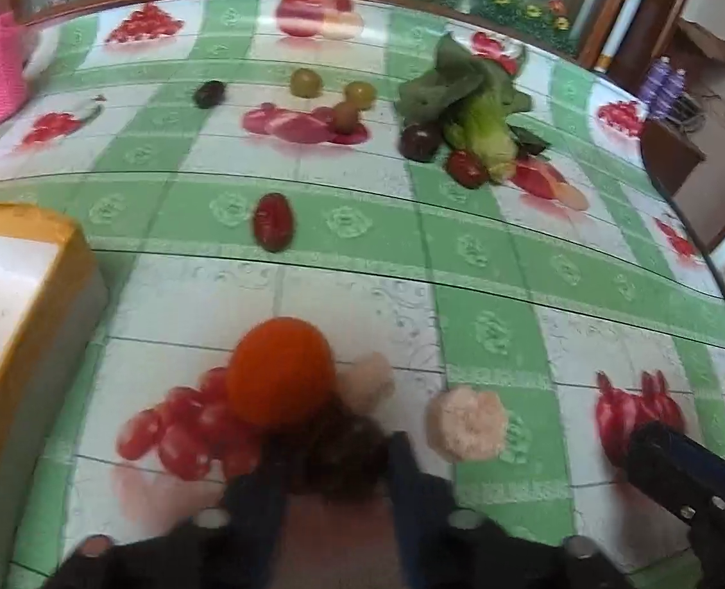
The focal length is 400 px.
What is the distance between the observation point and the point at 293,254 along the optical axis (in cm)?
17.5

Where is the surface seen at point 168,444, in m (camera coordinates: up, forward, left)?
(-0.049, 0.113, 0.065)

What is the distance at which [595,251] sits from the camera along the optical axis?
0.243 m

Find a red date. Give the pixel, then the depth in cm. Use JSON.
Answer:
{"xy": [272, 221], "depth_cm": 16.7}

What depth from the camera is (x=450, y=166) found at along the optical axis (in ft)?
0.798

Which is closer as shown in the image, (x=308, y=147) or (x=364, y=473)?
(x=364, y=473)

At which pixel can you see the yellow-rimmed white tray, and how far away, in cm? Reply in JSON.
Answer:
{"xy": [15, 221], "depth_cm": 10.7}

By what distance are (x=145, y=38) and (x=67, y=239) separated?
14.31 inches

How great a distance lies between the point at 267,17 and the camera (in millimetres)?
327

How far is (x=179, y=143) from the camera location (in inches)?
8.47

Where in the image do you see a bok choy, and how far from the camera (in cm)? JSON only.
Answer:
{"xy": [477, 112], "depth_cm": 24.4}

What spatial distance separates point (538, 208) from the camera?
0.254 metres

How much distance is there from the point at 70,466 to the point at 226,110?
244mm

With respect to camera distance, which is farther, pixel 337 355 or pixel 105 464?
pixel 337 355

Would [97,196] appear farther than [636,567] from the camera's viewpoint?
Yes

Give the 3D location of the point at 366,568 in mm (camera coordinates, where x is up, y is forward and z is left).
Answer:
(-86, 103, -2)

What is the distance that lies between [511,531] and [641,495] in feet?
0.276

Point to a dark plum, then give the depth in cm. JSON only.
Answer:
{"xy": [349, 446], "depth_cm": 10.8}

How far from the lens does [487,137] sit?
241mm

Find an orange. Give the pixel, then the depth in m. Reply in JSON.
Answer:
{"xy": [278, 372], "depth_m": 0.108}

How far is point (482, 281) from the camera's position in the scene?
0.628ft

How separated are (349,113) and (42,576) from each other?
28.7 centimetres
